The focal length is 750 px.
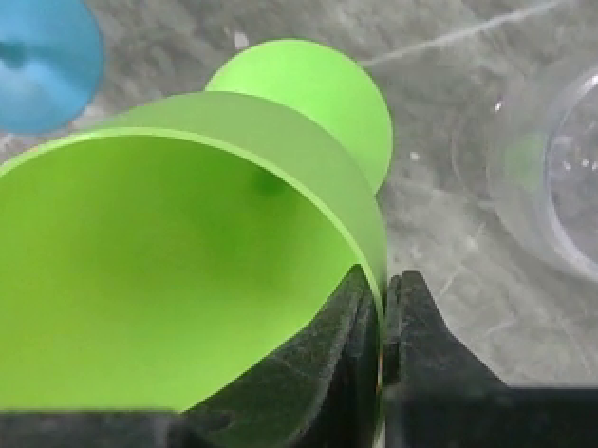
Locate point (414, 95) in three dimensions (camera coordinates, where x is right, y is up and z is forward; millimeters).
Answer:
(55, 61, 350)

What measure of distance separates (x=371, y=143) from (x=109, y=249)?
0.427 ft

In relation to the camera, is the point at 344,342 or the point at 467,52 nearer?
the point at 344,342

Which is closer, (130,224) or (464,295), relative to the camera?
(130,224)

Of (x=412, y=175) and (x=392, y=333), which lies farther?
(x=412, y=175)

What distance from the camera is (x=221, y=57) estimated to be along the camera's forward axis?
1.174 ft

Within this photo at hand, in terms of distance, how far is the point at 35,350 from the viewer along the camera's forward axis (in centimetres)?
16.0

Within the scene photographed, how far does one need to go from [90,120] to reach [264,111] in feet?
0.77

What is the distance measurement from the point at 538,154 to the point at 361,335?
0.09 meters

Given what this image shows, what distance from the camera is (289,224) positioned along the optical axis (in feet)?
0.69

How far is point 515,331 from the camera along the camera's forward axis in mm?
360

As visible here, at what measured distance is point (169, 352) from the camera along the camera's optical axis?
0.18 metres

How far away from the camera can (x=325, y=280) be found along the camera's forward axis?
0.646ft

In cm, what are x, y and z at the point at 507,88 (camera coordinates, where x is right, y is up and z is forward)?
(9.9, 6.5, 34.4)

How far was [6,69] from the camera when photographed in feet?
1.19

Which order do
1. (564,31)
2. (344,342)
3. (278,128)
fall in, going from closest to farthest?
(344,342) → (278,128) → (564,31)

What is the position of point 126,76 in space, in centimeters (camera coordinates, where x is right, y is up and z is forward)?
(-8.0, 6.9, 36.4)

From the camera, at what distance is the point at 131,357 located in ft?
0.58

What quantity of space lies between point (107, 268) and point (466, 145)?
0.22 metres

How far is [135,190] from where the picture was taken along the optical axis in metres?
0.18

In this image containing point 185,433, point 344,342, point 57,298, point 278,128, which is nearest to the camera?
point 185,433

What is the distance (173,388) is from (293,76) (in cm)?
13.6

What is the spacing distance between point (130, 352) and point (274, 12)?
21.8 cm
